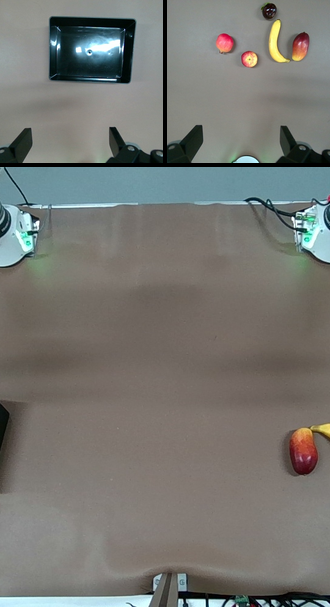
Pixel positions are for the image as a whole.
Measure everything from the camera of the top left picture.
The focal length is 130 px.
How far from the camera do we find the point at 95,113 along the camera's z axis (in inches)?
25.19

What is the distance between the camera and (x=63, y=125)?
65.7cm

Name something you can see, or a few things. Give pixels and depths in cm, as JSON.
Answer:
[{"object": "black box", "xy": [129, 51], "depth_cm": 54.6}]

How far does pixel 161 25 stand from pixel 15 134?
0.868 meters

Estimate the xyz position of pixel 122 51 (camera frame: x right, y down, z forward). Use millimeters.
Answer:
(181, -135, 591)

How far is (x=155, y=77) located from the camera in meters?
0.602

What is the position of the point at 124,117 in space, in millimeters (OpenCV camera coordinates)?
(210, 176, 638)

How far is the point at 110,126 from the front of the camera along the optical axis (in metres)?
0.648

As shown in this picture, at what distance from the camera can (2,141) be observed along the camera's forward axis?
26.96 inches

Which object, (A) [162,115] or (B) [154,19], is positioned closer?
(B) [154,19]

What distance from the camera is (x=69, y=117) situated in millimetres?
649

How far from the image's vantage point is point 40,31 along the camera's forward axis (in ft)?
1.923

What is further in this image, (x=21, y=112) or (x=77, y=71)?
(x=21, y=112)

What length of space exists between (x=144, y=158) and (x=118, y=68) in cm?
53.1

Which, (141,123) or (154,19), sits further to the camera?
(141,123)

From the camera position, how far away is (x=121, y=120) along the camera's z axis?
0.642m

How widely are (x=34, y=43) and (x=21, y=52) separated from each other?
75 mm

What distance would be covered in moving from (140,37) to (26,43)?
51.0 centimetres
